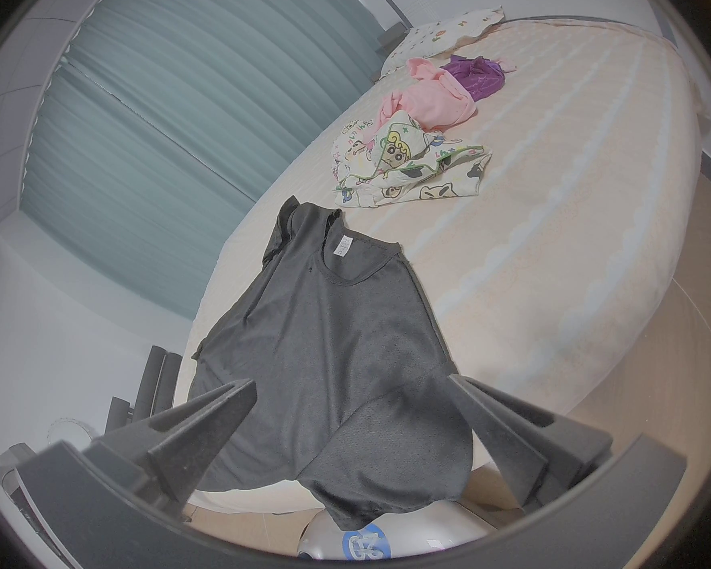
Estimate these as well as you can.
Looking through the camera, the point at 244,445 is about 8.8 in away.
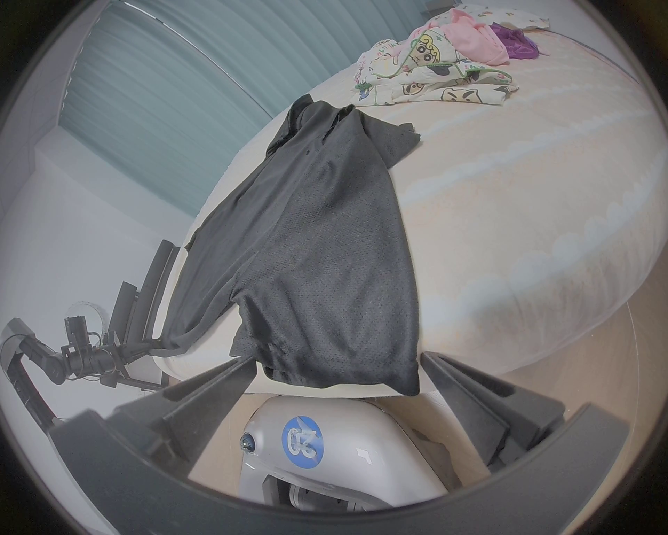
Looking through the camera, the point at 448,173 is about 4.1 in away.
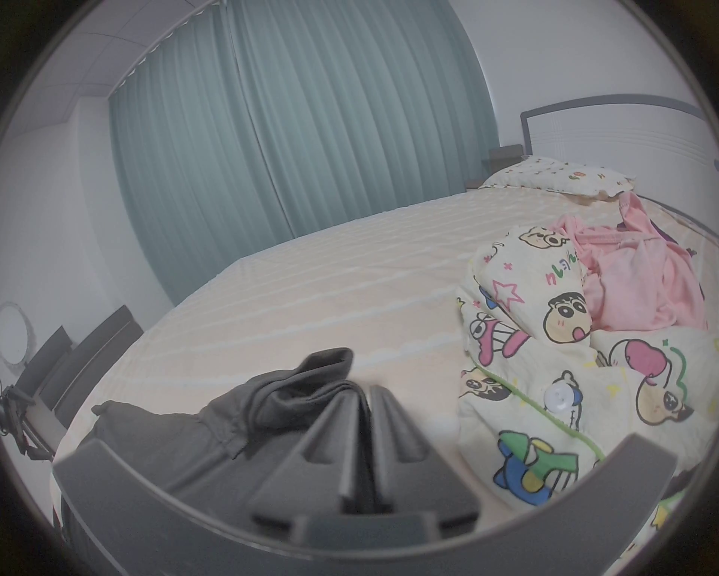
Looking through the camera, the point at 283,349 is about 8.8 in away.
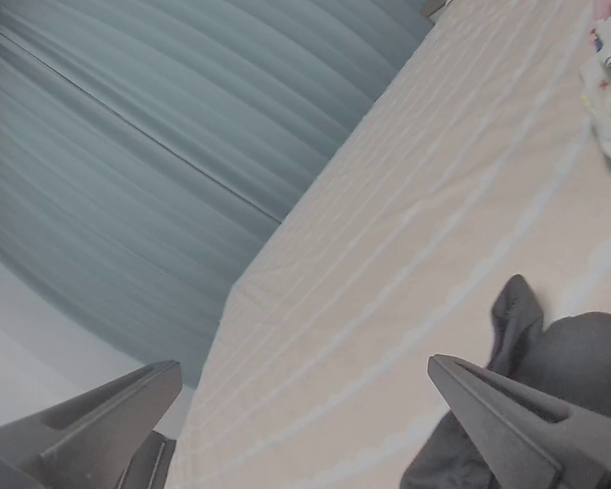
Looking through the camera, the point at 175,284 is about 63.0 in away.
